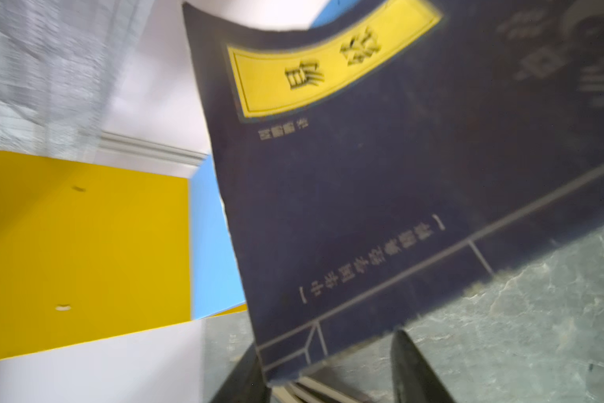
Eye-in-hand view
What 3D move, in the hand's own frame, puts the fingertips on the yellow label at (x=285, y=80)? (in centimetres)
Go 2.1 cm to the left, 7.5 cm up and 8.3 cm forward.
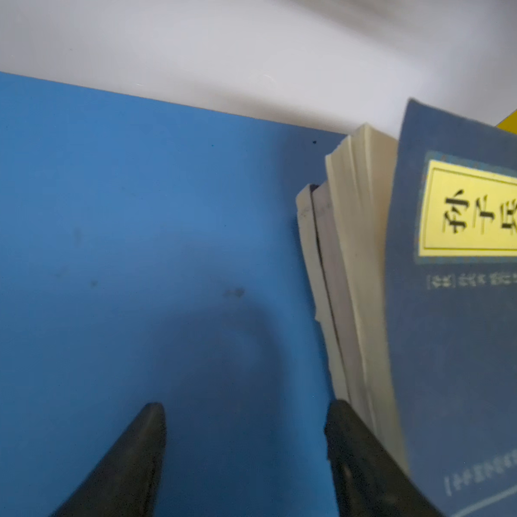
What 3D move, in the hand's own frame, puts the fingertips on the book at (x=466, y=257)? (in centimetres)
Go 8.3 cm to the right, 3.9 cm up and 3.1 cm forward.
